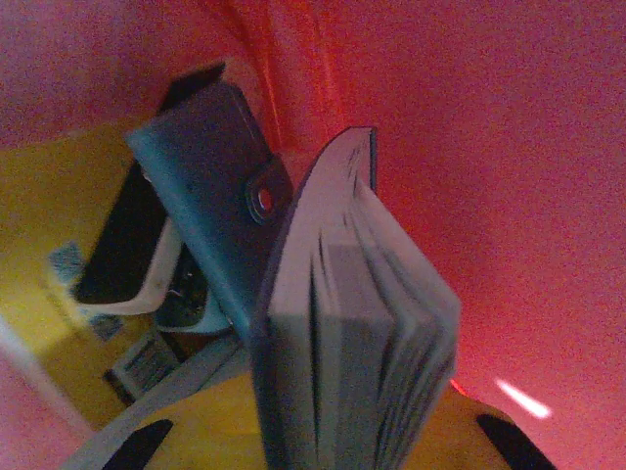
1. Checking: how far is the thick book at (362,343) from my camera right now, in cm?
I'd say 5.4cm.
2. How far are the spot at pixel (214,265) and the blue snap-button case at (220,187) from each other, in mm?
Close to 31mm.
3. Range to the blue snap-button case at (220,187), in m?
Depth: 0.152m.
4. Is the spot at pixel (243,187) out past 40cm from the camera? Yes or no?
no
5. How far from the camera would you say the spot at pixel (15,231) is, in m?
0.131m, roughly.
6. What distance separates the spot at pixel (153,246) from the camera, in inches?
5.6in.
